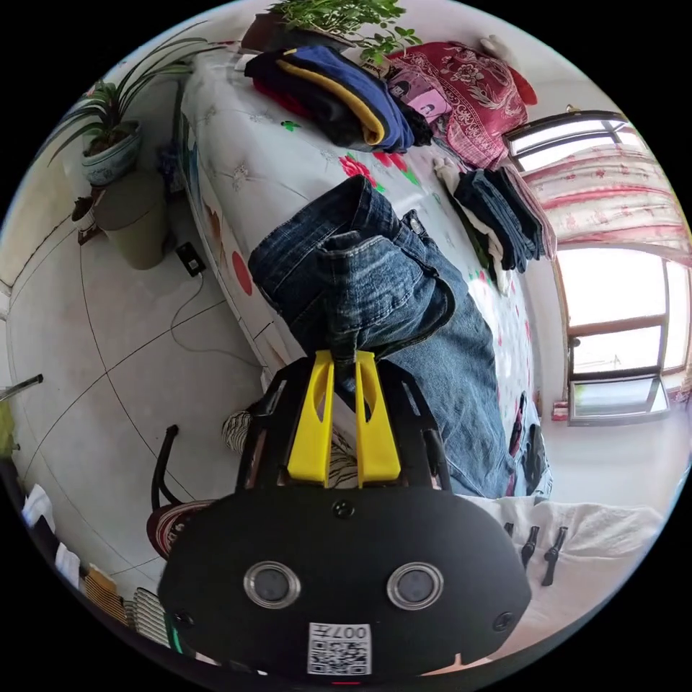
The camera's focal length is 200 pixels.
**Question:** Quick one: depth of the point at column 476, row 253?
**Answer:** 22.4 in

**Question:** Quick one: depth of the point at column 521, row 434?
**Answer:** 30.7 in

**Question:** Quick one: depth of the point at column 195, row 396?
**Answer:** 28.7 in

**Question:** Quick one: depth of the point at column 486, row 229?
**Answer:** 20.1 in

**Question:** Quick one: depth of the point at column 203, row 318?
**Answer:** 30.7 in

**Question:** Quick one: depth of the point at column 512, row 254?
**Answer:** 20.2 in

